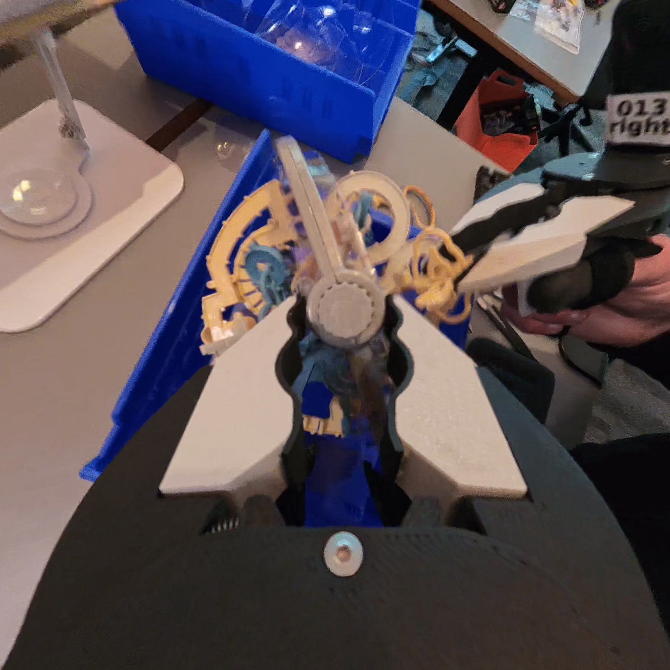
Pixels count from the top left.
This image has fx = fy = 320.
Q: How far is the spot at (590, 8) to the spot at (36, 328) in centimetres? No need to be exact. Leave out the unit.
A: 213
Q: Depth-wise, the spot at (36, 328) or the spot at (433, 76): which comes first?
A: spot at (36, 328)
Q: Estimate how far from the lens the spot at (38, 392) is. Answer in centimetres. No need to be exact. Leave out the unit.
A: 28
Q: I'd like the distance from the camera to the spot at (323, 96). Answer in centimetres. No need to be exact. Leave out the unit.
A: 33
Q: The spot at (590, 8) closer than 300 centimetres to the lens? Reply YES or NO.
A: YES
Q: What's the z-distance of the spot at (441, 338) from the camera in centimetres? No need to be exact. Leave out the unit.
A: 10
